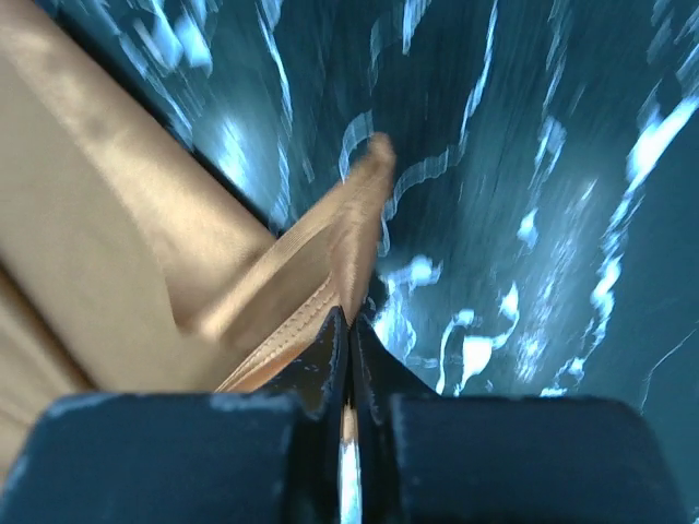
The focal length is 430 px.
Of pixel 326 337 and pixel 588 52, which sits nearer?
pixel 326 337

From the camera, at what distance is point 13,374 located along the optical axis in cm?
21.9

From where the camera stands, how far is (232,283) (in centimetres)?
18.3

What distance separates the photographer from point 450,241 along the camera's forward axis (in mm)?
179

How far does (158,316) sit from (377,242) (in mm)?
107

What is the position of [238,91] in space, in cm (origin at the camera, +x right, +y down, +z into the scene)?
(-4.5, -6.8, 16.5)

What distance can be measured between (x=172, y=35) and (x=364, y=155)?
8.5cm

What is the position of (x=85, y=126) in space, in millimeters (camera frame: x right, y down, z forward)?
(-104, -55, 164)

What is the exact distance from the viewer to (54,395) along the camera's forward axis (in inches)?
8.81

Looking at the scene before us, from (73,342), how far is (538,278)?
0.728 feet

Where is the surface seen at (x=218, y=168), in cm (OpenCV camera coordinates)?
(-5.6, -4.1, 17.7)

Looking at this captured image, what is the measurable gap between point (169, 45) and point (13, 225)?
107 mm

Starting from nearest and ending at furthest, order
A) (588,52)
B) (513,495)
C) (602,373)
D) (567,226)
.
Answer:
(513,495), (588,52), (567,226), (602,373)

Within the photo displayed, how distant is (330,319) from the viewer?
13.2 centimetres

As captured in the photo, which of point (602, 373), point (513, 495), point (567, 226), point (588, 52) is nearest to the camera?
point (513, 495)

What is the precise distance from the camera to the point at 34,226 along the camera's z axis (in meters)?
0.186

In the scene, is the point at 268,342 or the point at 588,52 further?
the point at 268,342

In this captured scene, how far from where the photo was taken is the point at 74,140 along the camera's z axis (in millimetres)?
169

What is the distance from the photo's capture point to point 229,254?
0.179 m

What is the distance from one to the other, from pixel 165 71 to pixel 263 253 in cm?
8.0

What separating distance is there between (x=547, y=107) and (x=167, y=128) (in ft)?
0.487

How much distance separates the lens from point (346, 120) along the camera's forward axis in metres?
0.166

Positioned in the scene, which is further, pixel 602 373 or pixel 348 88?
pixel 602 373
